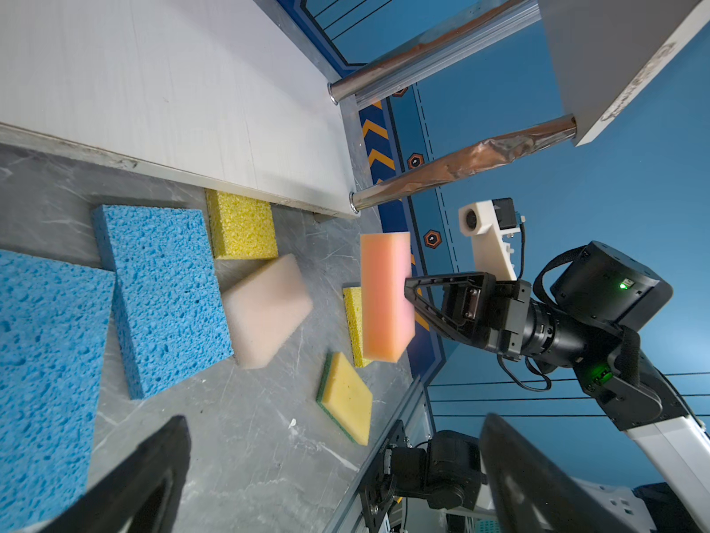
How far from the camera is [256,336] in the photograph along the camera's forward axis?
0.876ft

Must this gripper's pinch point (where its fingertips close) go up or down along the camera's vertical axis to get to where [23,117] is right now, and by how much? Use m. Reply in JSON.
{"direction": "up", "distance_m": 0.108}

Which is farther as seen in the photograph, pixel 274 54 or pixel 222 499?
pixel 274 54

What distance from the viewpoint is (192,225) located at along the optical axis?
238 millimetres

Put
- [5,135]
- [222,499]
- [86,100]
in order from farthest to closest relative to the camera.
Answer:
[222,499], [86,100], [5,135]

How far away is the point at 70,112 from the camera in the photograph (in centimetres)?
13.3

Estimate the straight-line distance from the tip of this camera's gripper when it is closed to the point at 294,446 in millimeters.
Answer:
273

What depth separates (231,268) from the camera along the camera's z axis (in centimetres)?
28.9

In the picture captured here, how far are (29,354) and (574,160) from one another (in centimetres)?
86.6

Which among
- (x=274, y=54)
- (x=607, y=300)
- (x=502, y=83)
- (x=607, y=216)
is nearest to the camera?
(x=607, y=300)

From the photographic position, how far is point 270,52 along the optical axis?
1.015 ft

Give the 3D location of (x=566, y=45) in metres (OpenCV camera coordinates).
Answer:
(0.210, -0.207, 0.309)

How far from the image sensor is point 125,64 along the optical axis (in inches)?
6.37

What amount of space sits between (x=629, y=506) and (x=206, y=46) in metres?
0.67

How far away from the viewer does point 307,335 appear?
0.38m

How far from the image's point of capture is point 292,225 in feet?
1.32

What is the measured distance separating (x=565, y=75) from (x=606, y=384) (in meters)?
0.30

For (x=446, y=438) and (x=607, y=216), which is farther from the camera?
(x=607, y=216)

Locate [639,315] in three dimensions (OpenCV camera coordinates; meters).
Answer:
(0.257, 0.041, 0.289)

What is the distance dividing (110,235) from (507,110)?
0.81 meters

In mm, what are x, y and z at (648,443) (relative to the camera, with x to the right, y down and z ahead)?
(285, 162, 313)

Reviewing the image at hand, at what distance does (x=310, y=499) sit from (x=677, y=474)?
36.6 cm

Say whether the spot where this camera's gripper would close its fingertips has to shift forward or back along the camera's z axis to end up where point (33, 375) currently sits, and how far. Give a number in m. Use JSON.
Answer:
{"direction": "forward", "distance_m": 0.046}

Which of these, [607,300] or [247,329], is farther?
[607,300]

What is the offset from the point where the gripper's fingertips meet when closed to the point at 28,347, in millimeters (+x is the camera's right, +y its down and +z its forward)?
(-158, -11, 46)

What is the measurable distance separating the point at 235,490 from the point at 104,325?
17.1 centimetres

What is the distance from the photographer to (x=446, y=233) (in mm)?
779
